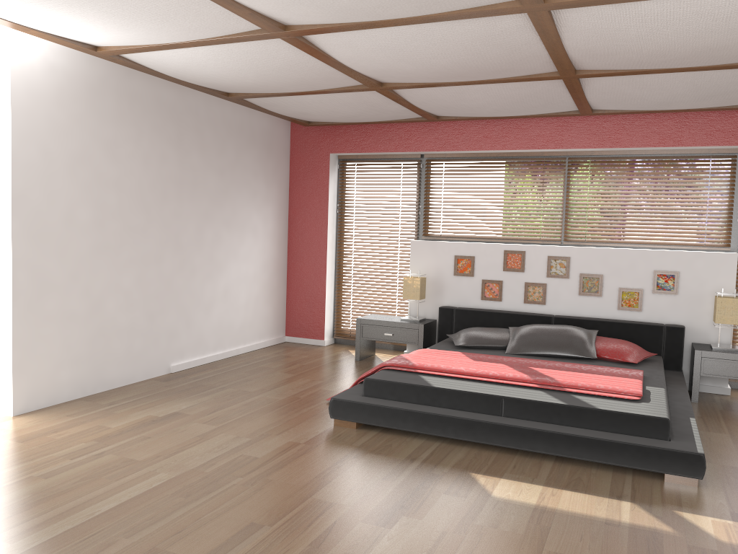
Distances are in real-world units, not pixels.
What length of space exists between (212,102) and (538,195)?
3207 millimetres

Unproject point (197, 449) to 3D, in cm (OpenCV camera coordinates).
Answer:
(-98, 98, 366)

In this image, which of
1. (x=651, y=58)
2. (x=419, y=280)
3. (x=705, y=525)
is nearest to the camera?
(x=705, y=525)

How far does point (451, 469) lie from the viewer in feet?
11.4

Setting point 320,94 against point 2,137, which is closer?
point 2,137

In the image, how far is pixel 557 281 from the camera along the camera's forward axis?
593 cm

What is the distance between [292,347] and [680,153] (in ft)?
13.9

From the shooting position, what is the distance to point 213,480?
321 cm

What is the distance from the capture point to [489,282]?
6172 mm

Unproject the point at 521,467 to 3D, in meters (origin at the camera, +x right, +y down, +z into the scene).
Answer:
(0.85, 1.06, 3.55)

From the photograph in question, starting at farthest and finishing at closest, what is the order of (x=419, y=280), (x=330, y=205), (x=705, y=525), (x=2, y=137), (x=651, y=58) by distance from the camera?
1. (x=330, y=205)
2. (x=419, y=280)
3. (x=2, y=137)
4. (x=651, y=58)
5. (x=705, y=525)

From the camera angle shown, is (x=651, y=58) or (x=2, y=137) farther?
(x=2, y=137)

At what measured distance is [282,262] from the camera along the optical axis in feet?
23.3

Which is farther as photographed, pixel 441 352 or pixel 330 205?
pixel 330 205

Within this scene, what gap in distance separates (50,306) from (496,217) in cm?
408

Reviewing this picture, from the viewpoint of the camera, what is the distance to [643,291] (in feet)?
18.5

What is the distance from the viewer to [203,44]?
384 cm

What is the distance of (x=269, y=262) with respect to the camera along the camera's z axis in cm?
685

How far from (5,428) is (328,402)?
82.4 inches

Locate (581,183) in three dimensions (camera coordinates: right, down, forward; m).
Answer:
(2.02, -0.89, 6.08)

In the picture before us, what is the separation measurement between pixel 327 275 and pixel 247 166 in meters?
1.47

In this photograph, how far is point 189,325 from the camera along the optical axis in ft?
18.7

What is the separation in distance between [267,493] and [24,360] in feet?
7.07
